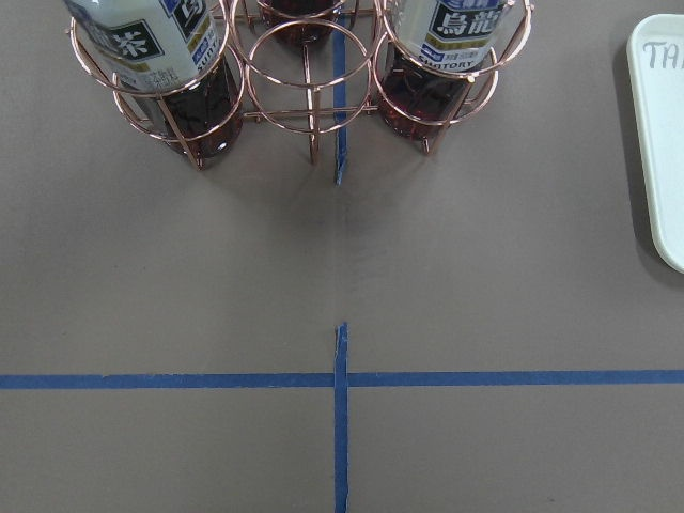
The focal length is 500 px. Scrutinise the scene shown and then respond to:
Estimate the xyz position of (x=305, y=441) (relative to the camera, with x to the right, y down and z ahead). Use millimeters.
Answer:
(-26, 127, 347)

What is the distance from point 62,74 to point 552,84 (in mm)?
394

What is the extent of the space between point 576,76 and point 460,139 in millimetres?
115

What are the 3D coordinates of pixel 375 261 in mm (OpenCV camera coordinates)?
(25, 1, 373)

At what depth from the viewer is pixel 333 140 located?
0.390m

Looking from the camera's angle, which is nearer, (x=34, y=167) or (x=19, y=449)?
(x=19, y=449)

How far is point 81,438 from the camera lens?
1.120 feet

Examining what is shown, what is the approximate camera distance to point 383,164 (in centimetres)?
38.8

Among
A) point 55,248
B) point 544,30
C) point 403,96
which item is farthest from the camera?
point 544,30

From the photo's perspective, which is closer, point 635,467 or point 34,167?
point 635,467

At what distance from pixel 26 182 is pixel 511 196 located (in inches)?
14.59

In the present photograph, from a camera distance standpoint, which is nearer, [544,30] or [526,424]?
[526,424]

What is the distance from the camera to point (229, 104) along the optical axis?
32.8 centimetres

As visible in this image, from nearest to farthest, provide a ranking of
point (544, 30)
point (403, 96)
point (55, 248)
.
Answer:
point (403, 96), point (55, 248), point (544, 30)

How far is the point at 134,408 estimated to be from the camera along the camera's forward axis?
0.347 m

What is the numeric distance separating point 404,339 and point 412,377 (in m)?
0.028

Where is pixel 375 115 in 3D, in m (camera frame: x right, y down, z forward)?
(0.026, -0.114, 0.397)

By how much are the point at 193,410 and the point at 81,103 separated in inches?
9.95

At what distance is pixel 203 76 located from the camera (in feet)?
0.890

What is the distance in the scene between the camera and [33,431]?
0.341 m

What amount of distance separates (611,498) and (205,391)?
0.967 feet

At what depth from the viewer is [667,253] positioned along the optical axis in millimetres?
371

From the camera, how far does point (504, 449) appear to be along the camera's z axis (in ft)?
1.150
